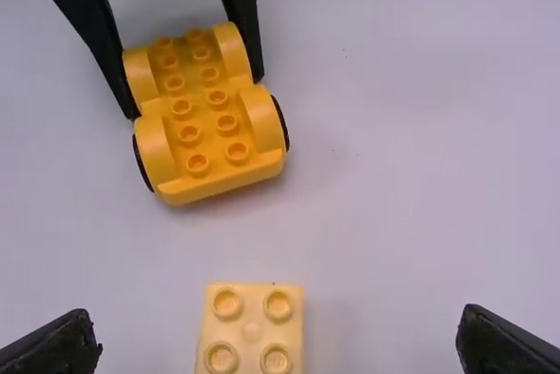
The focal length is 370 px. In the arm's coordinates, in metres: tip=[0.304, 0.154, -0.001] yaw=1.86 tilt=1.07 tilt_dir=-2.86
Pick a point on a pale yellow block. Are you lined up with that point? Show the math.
Pale yellow block: pixel (250, 358)
Going straight down, the gripper lands at: (276, 344)
Error right in the image ~ -0.007 m
Error up in the image ~ -0.004 m
Image right, in the arm's axes = (cos(yaw), sin(yaw)) = (cos(1.86), sin(1.86)) = (-0.285, 0.958)
Image up, in the arm's axes = (-sin(yaw), cos(yaw)) = (-0.958, -0.285)
Move = error right * image right + error up * image up = -0.007 * (-0.285, 0.958) + (-0.004) * (-0.958, -0.285) = (0.006, -0.006) m
Target = tip + move = (0.304, 0.154) + (0.006, -0.006) = (0.310, 0.148) m
Length of the move = sqrt(0.006**2 + (-0.006)**2) = 0.008 m
Lined up (within 0.02 m)? 0.008 < 0.02, so yes
